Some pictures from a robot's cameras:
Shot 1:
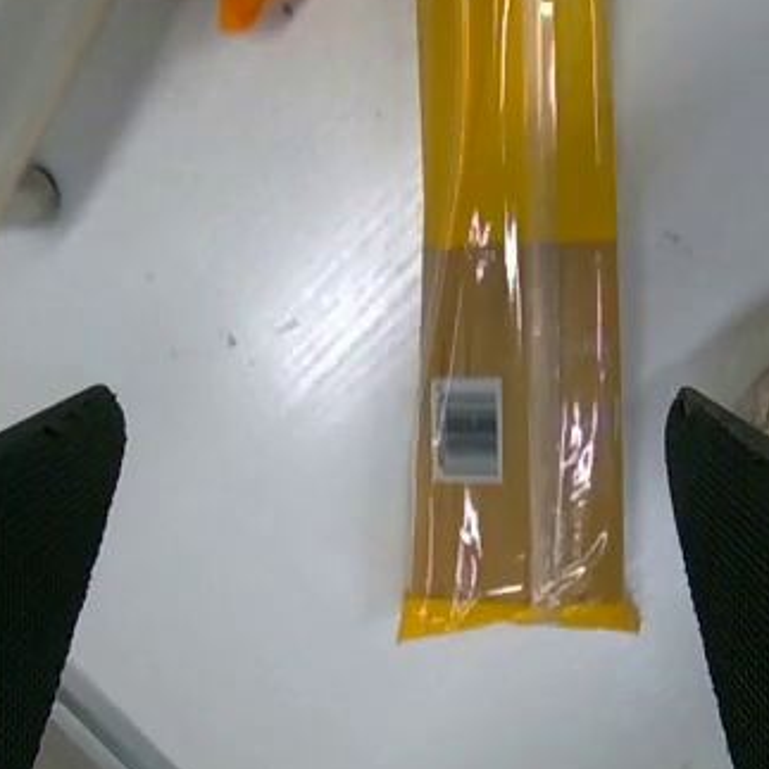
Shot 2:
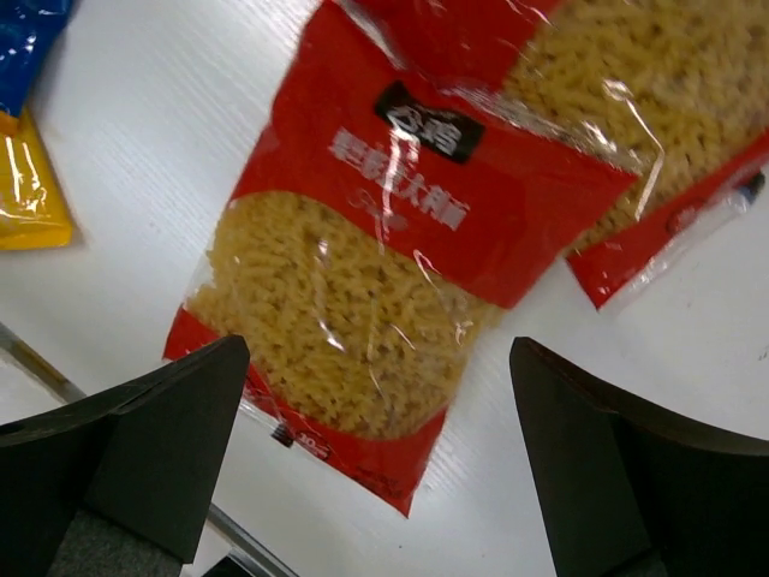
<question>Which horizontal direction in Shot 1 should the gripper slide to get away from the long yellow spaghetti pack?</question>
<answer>left</answer>
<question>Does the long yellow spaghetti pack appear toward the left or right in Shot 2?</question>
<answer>left</answer>
